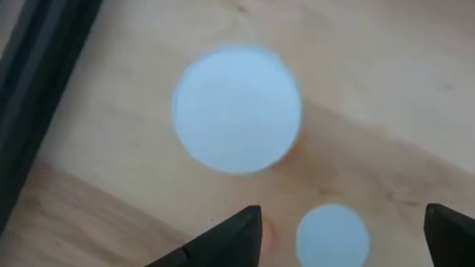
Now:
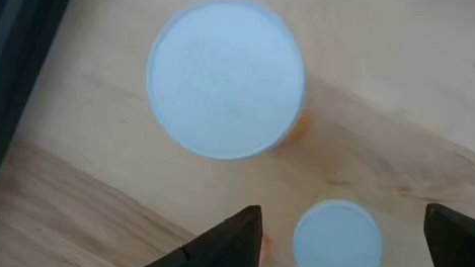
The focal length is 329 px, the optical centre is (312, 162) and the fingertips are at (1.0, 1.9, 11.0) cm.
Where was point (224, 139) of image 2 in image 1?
[238, 157]
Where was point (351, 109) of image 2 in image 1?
[339, 126]
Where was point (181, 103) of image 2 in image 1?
[202, 130]
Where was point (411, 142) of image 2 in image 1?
[391, 153]
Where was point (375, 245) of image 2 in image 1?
[363, 242]
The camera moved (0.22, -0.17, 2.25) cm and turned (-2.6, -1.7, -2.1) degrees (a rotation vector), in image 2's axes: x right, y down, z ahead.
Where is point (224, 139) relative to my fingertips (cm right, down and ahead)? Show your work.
Match in image 1: (238, 157)
Lens distortion: small
Corrected for the turn = (238, 157) rotated by (2.6, 1.7, 2.1) degrees = (249, 140)
Parallax in x = 249 - 224 = 25 px
Pixels from centre = 249 - 312 = -63 px
Depth = (focal length * move right - pixels from centre * move ahead) / parallax = (329 * 0.22 - (-63) * 2.25) / 25 = (72.38 - (-141.75)) / 25 = 214.13 / 25 = 8.6 cm
Right of the camera = (x - centre x) * depth / focal length = (224 - 312) * 8.6 / 329 = -2.3 cm
Down from the camera = (y - centre y) * depth / focal length = (139 - 162) * 8.6 / 329 = -0.6 cm
Offset = (right, down, depth) - fingertips = (-2.3, -0.6, 8.6) - (1.0, 1.9, 11.0) = (-3.3, -2.5, -2.4) cm
Between the fingers? no
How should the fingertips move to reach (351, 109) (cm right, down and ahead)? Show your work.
Match in image 1: (339, 126)
Lens distortion: small
Corrected for the turn = (339, 126) rotated by (2.6, 1.7, 2.1) degrees = (351, 112)
Parallax in y = 112 - 109 = 3 px, too small to triangulate
Depth: about 15.8 cm
Right of the camera = (x - centre x) * depth / focal length = (351 - 312) * 15.8 / 329 = 1.9 cm
Down from the camera = (y - centre y) * depth / focal length = (109 - 162) * 15.8 / 329 = -2.5 cm
Offset = (right, down, depth) - fingertips = (1.9, -2.5, 15.8) - (1.0, 1.9, 11.0) = (0.9, -4.4, 4.8) cm
Between the fingers? no
